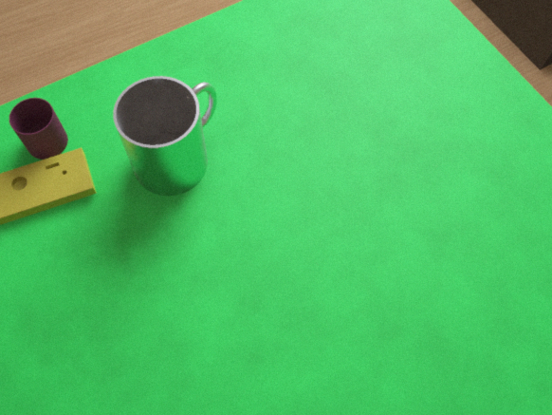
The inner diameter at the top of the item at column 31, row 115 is 49mm.
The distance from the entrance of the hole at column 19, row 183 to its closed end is 8mm.
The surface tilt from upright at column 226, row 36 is 90 degrees.
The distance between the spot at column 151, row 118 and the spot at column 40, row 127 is 148mm.
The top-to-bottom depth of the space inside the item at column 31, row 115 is 48mm.
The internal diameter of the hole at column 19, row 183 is 19mm.
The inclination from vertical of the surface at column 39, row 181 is 90 degrees.
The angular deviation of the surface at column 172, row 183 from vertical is 0 degrees.
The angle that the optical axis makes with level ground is 64 degrees.
